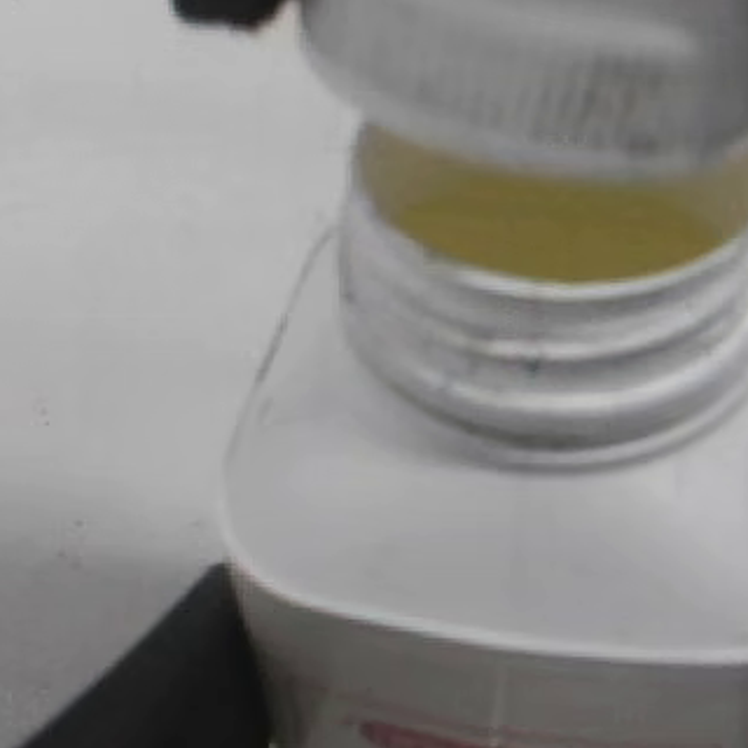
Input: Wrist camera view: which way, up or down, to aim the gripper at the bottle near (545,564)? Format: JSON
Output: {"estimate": "up"}
